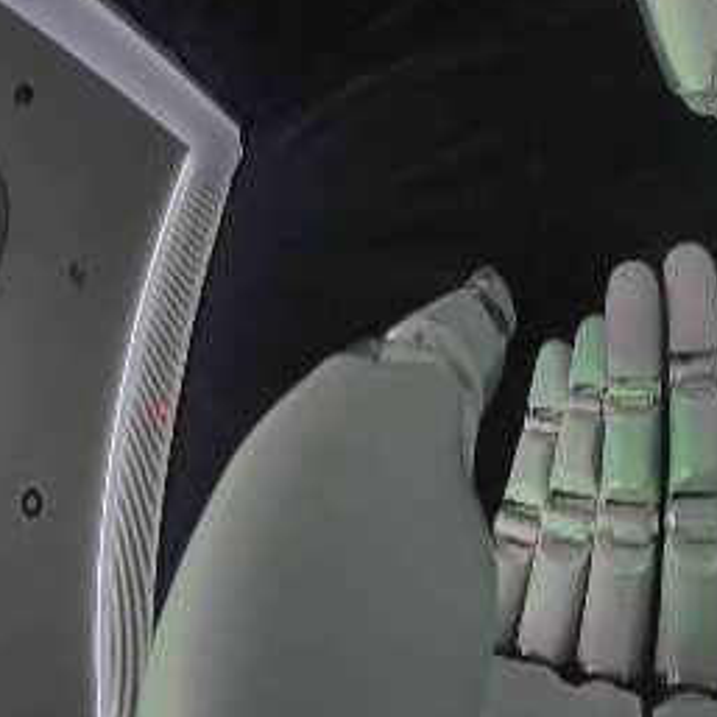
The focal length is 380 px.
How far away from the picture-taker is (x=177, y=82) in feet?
5.014

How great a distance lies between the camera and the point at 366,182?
3.328 ft

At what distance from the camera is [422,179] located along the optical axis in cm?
88.0

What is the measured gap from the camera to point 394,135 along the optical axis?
1.013 m

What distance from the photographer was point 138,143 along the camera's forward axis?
1387 mm

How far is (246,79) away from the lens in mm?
1600

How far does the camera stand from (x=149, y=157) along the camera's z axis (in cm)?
141.9

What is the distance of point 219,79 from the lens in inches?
63.33

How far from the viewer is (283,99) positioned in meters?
1.657
